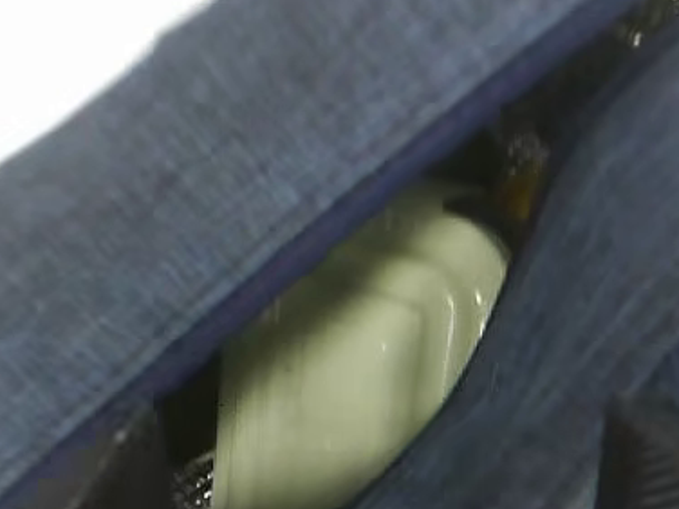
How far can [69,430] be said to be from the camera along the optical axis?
17.6 cm

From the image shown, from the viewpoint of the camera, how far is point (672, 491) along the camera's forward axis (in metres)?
0.09

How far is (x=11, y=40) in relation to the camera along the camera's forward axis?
1.468ft

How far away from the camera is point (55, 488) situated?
0.309 feet

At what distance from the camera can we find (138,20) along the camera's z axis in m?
0.43

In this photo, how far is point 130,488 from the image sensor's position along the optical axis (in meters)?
0.10

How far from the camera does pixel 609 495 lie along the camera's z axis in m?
0.11

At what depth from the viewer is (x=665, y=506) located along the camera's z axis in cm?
9.4
